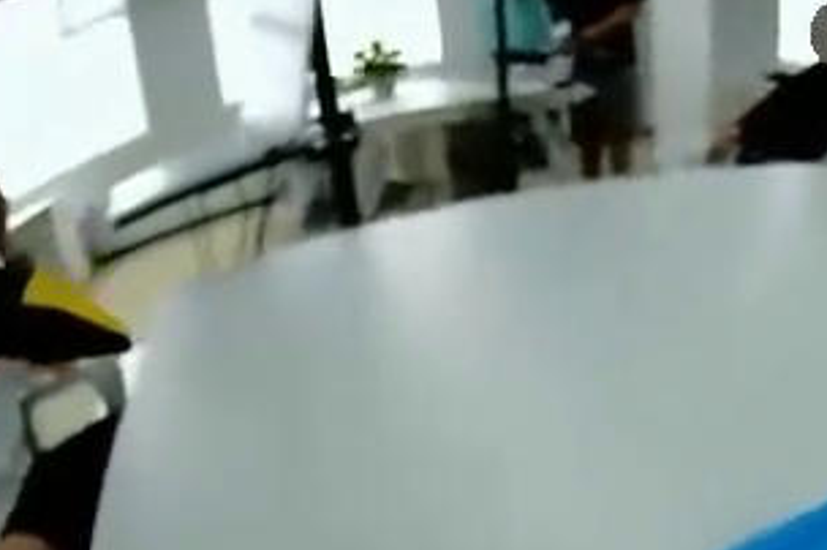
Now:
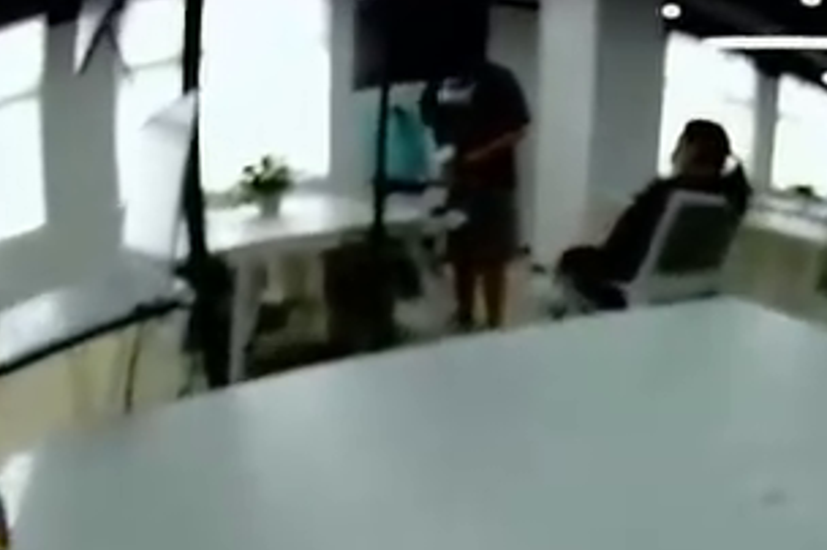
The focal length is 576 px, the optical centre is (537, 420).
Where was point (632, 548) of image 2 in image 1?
[816, 368]
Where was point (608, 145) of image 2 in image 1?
[726, 27]
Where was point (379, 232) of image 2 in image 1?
[503, 105]
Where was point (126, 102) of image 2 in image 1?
[220, 9]
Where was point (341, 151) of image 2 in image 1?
[453, 34]
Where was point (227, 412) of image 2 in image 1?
[354, 250]
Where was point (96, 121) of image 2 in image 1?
[192, 28]
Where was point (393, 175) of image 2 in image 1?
[514, 46]
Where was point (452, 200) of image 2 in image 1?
[576, 73]
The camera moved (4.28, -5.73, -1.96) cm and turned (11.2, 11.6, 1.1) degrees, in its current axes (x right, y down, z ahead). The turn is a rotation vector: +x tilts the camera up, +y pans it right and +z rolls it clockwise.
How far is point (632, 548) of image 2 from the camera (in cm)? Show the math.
Same point in image 1: (816, 368)
Lens distortion: too large to triangulate
Depth by eye: about 40.0 cm
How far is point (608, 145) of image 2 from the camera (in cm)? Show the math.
Same point in image 1: (726, 27)
Lens distortion: too large to triangulate
Depth by eye: about 341.2 cm
